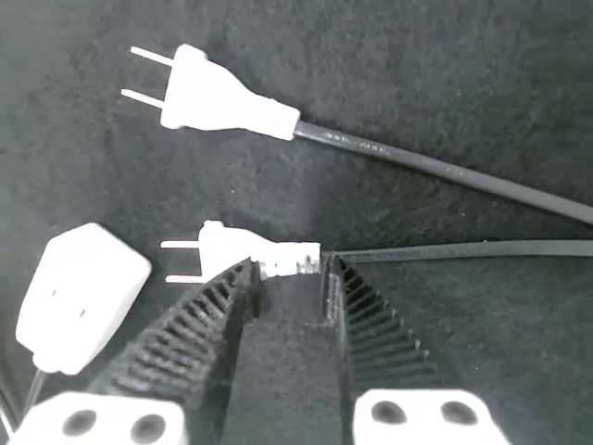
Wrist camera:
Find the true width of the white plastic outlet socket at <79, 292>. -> It measures about 1.3 in.
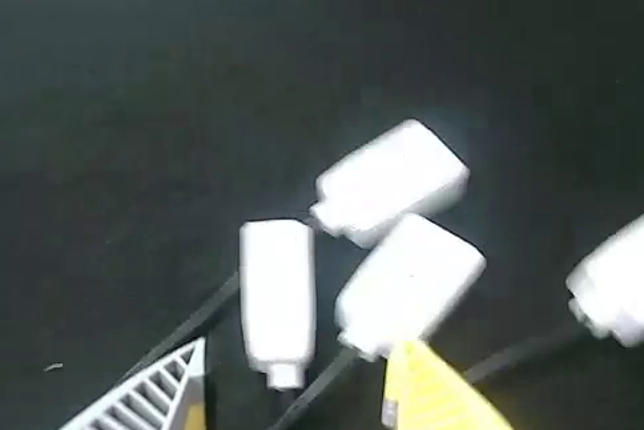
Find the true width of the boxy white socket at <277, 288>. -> It measures about 1.0 in.
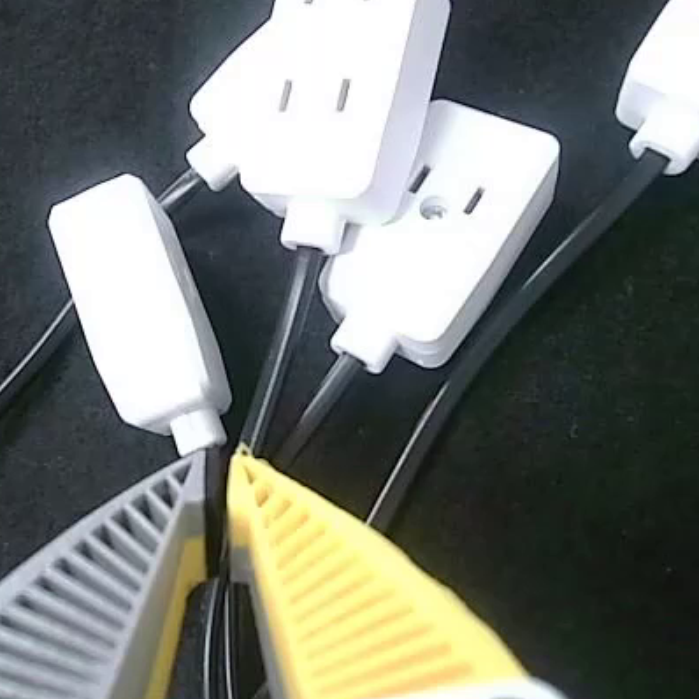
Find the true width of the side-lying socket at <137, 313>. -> It measures about 1.0 in.
